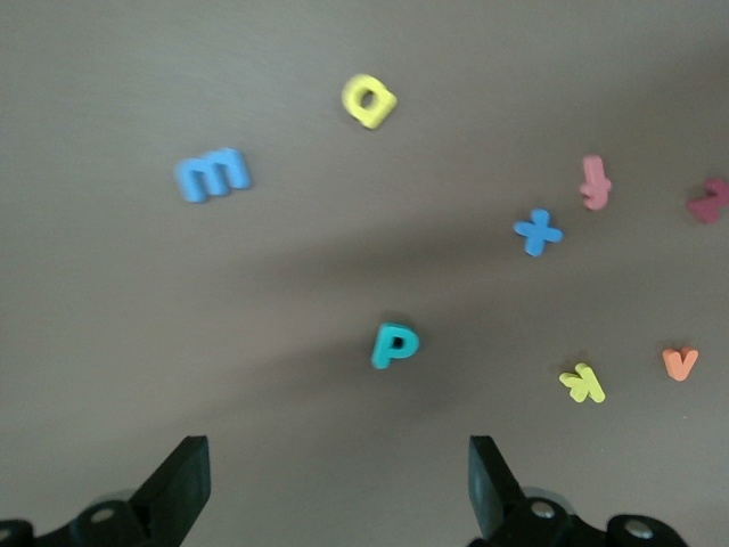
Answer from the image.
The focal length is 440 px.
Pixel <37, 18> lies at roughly 23.2 centimeters from the camera.
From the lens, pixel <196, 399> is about 29.2 centimeters away.
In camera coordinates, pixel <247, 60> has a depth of 24.7 centimeters.
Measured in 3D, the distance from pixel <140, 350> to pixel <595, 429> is 32.8 centimeters.
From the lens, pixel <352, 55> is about 25.3 centimeters away.
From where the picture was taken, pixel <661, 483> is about 35.1 centimeters away.
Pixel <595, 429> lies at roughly 33.2 centimeters from the camera.
